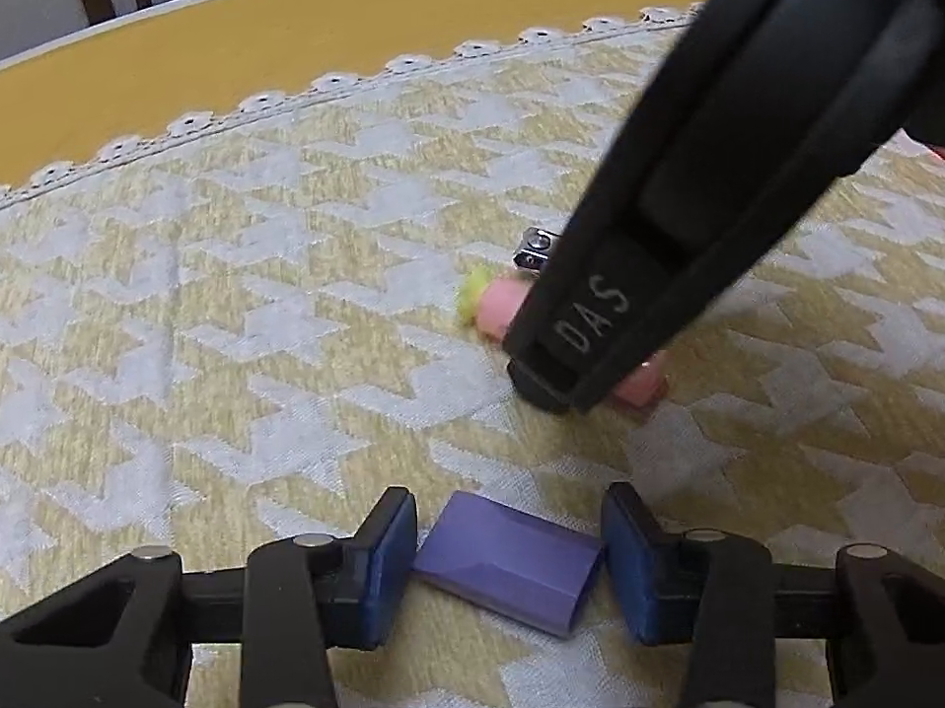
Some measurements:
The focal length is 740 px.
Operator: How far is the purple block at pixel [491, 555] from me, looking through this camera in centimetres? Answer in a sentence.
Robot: The depth is 14.6 centimeters.
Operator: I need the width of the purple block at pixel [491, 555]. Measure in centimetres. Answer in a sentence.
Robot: My estimate is 2.2 centimeters.
